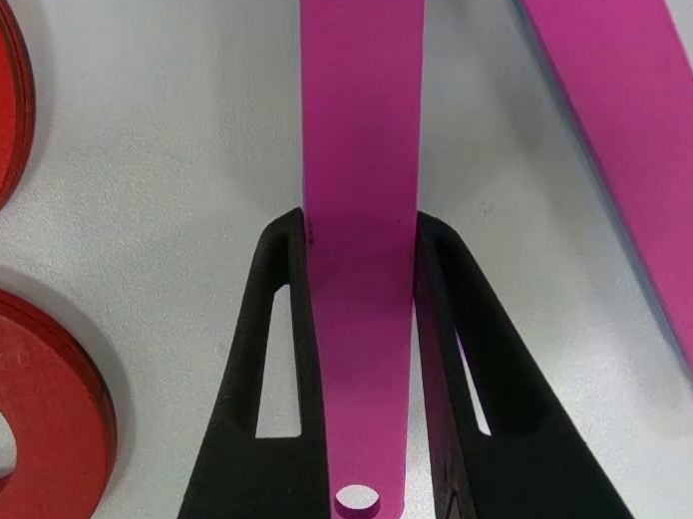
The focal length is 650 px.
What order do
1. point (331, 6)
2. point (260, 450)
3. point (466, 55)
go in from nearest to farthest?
point (260, 450)
point (331, 6)
point (466, 55)

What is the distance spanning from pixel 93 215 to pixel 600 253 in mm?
104

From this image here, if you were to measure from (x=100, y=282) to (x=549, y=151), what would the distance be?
0.095 metres

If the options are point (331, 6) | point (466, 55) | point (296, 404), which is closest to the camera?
point (331, 6)

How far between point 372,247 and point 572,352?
0.057 m

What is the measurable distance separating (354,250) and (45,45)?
0.230 ft

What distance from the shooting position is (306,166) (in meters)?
0.109

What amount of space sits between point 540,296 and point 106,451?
0.327 feet

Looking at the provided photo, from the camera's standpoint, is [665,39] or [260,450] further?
[665,39]

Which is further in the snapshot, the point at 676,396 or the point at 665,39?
the point at 676,396

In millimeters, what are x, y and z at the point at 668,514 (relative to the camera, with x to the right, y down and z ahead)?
(77, 61, 157)

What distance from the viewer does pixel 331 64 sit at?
0.336 feet

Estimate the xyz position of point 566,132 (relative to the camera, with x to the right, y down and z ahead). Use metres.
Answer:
(0.042, -0.025, 0.126)

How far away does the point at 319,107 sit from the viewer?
10.5cm

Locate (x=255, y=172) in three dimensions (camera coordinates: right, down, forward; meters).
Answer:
(-0.018, -0.017, 0.127)

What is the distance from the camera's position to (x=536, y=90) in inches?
4.88

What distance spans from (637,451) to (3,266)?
0.147m

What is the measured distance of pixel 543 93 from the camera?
0.407ft

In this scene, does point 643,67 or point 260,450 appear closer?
point 260,450

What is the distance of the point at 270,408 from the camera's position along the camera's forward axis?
0.144 meters

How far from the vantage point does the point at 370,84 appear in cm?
10.4

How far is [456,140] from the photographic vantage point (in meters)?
0.127

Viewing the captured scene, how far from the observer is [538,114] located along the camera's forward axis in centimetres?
12.5
